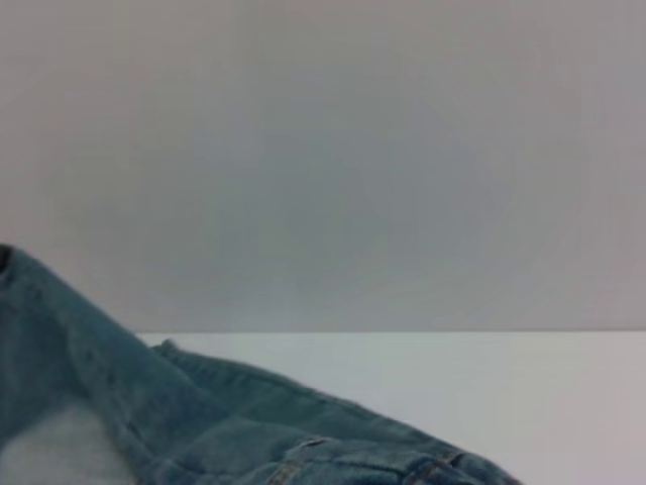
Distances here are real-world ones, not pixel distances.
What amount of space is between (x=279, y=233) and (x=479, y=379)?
192 mm

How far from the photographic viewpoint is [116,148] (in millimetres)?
504

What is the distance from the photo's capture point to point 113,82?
479mm

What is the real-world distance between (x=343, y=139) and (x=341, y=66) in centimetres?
5.1

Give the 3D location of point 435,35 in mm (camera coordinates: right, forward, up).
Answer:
(67, 393, 133)

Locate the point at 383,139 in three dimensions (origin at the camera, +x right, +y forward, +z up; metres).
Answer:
(0.037, 0.431, 0.073)

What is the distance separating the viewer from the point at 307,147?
0.452 metres

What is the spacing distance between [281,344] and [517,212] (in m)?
0.237

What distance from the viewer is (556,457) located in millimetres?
328

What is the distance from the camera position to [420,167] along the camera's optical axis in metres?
0.430

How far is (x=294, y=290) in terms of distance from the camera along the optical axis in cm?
52.0

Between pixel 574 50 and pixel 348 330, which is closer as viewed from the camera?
pixel 574 50

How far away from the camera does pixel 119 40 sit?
0.464 meters

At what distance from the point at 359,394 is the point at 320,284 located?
0.359ft

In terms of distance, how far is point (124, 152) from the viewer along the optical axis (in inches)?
19.81

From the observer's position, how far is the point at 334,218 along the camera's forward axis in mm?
471

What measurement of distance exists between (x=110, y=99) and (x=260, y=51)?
136 millimetres

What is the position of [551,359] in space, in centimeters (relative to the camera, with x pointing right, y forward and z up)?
(14.9, 41.4, -7.7)

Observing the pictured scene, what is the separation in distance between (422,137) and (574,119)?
0.096m
